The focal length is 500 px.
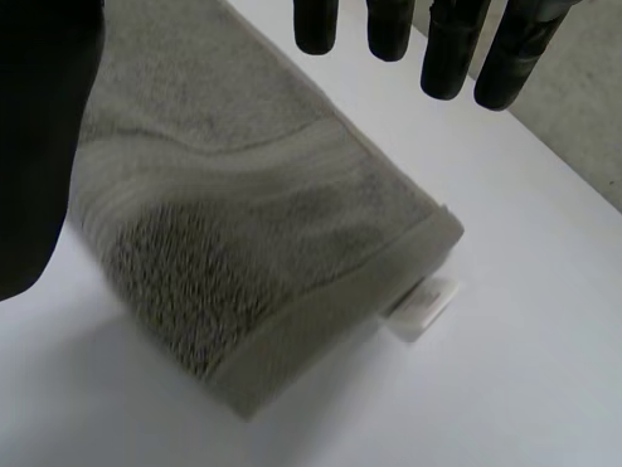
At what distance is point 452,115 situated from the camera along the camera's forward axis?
0.50 metres

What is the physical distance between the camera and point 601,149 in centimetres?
58.8

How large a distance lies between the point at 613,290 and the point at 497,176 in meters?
0.13

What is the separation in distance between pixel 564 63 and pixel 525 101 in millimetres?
57

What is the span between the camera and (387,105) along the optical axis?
43.2 centimetres

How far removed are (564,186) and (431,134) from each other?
0.20 m

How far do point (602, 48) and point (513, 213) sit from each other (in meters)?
0.29

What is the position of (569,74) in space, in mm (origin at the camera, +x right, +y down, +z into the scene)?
(301, -185, 585)

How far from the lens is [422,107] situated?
1.537 feet

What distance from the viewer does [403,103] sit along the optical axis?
0.45 m

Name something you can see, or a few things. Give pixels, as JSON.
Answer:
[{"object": "white tag", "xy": [423, 307]}]

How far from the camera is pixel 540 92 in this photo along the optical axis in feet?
2.00

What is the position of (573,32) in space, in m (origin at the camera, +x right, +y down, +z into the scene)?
(0.298, -0.229, 0.572)

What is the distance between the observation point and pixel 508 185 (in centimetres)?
45.2

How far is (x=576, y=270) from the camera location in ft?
1.31
